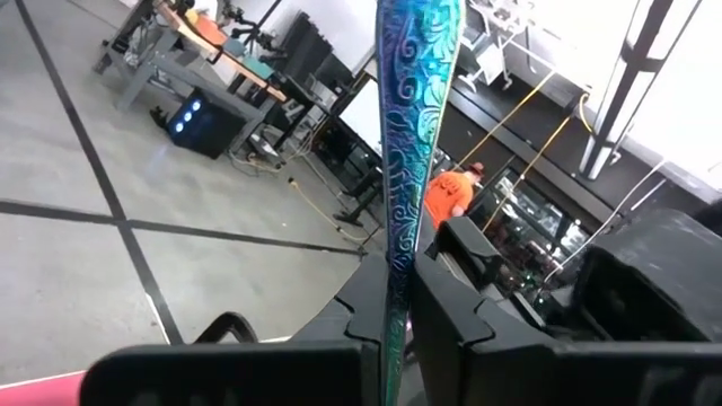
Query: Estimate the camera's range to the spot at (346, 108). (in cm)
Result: Roughly 592.5 centimeters from the viewpoint.
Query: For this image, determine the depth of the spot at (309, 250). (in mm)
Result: Looks like 3389 millimeters.
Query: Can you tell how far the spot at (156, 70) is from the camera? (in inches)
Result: About 115.3 inches.
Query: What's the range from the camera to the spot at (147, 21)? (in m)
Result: Close to 2.967 meters.
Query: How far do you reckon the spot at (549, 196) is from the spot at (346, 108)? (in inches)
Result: The distance is about 129.5 inches.
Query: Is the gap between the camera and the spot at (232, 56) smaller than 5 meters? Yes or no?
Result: Yes
